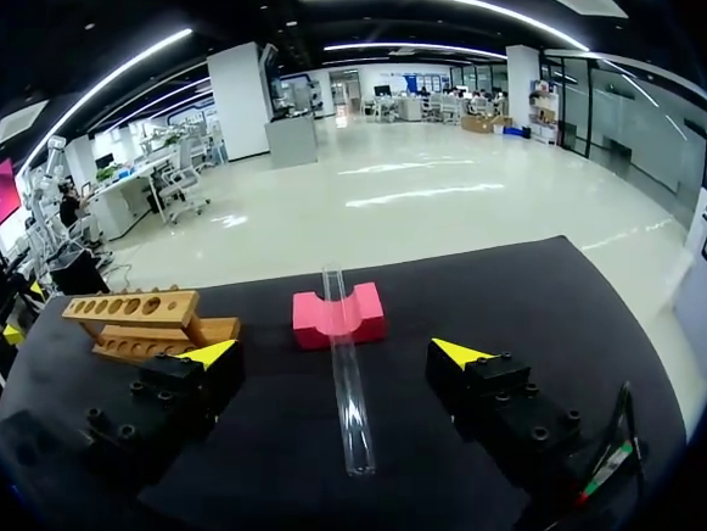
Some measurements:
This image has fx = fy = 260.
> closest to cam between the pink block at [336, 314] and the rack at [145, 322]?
The rack
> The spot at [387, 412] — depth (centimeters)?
17.9 cm
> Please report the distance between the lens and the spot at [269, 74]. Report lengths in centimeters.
392.0 cm
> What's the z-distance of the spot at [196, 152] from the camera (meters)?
3.961 m
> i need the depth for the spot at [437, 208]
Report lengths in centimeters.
221.0 cm
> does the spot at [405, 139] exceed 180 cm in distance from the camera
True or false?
True
